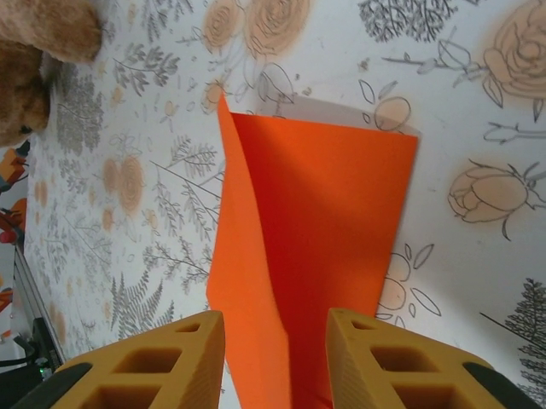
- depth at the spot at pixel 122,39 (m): 0.267
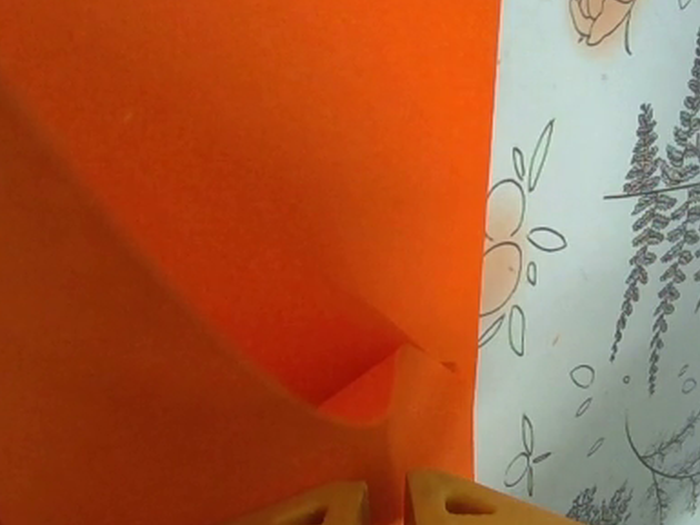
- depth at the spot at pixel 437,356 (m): 0.096
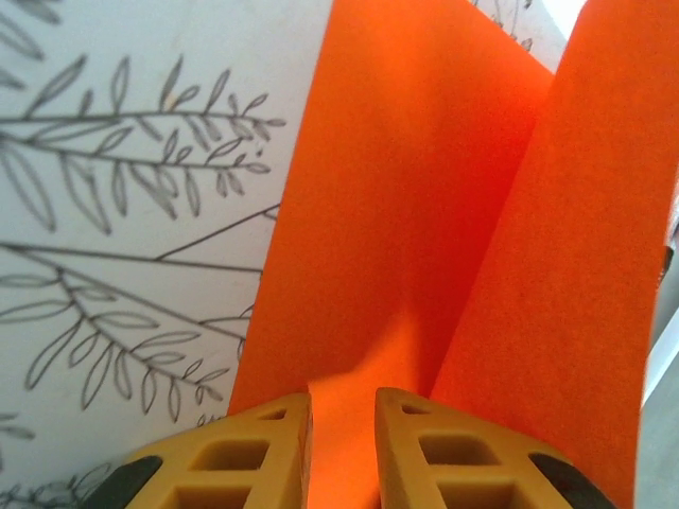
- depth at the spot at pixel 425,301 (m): 0.103
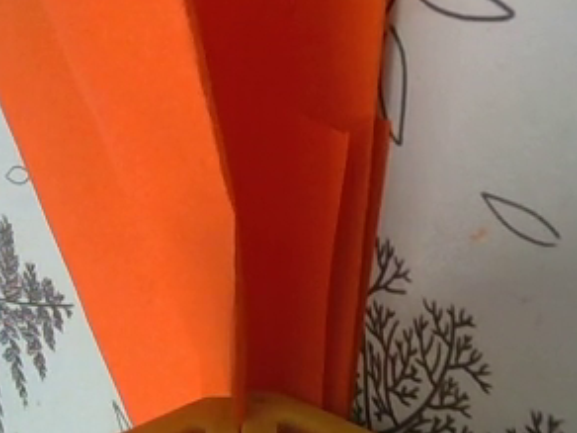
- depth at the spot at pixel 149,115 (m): 0.090
